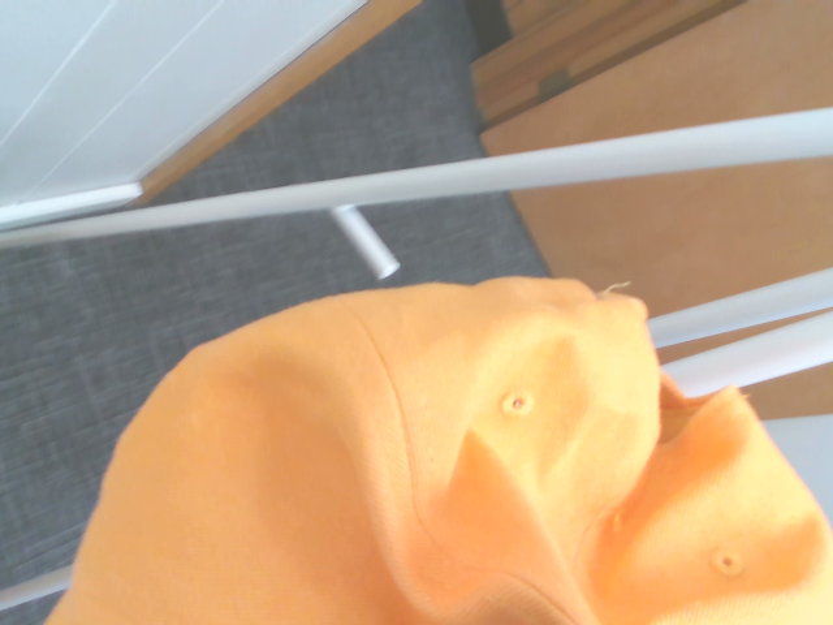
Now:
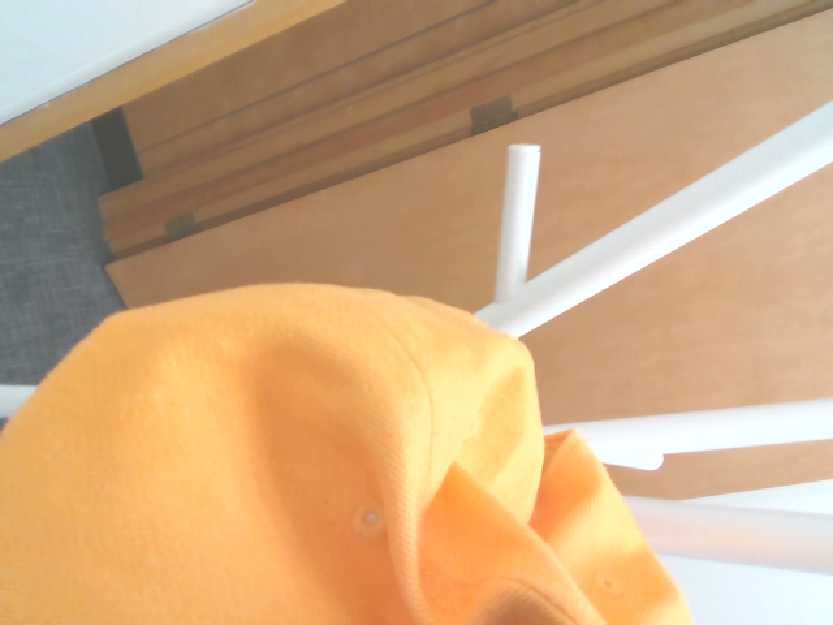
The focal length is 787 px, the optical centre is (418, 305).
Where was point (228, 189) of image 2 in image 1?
[607, 32]
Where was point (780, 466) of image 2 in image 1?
out of view
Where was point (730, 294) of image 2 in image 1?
out of view
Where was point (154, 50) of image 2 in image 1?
out of view
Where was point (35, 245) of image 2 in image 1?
[419, 117]
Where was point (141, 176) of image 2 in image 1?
[510, 35]
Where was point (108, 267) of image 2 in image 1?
[482, 136]
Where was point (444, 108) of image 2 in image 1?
out of view
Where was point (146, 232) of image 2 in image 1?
[518, 94]
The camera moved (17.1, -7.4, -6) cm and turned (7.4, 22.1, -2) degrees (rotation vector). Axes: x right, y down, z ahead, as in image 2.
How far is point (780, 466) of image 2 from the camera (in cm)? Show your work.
Match in image 1: out of view, so can't triangulate
Depth ≈ 159.4 cm
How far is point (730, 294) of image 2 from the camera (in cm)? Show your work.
Match in image 1: out of view, so can't triangulate
Depth ≈ 153.2 cm
